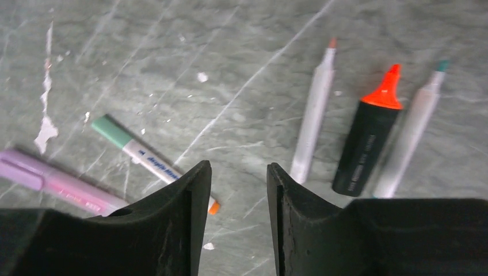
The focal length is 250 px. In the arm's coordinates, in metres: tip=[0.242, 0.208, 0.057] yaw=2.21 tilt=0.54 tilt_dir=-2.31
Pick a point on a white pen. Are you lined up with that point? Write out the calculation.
White pen: pixel (144, 157)
Going straight down, the gripper lands at: (248, 139)
Offset right in the picture ~ -0.083 m
Offset up in the picture ~ -0.017 m
Picture right, in the arm's axes = (cos(yaw), sin(yaw)) = (cos(2.21), sin(2.21)) = (-0.597, 0.803)
Picture up, in the arm's axes = (-sin(yaw), cos(yaw)) = (-0.803, -0.597)
Move = offset right * picture right + offset up * picture up = -0.083 * (-0.597, 0.803) + (-0.017) * (-0.803, -0.597) = (0.063, -0.057) m
New position = tip + move = (0.242, 0.208) + (0.063, -0.057) = (0.305, 0.151) m
Distance to move = sqrt(0.063**2 + (-0.057)**2) = 0.085 m
Lined up (within 0.02 m)? 0.085 >= 0.02, so no
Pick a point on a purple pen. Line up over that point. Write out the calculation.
Purple pen: pixel (22, 169)
Going straight down, the gripper lands at: (248, 139)
Offset right in the picture ~ -0.193 m
Offset up in the picture ~ -0.031 m
Picture right, in the arm's axes = (cos(yaw), sin(yaw)) = (cos(2.21), sin(2.21)) = (-0.597, 0.803)
Picture up, in the arm's axes = (-sin(yaw), cos(yaw)) = (-0.803, -0.597)
Move = offset right * picture right + offset up * picture up = -0.193 * (-0.597, 0.803) + (-0.031) * (-0.803, -0.597) = (0.140, -0.136) m
New position = tip + move = (0.242, 0.208) + (0.140, -0.136) = (0.382, 0.072) m
Distance to move = sqrt(0.140**2 + (-0.136)**2) = 0.195 m
Lined up to begin with (within 0.02 m)? 0.195 >= 0.02, so no
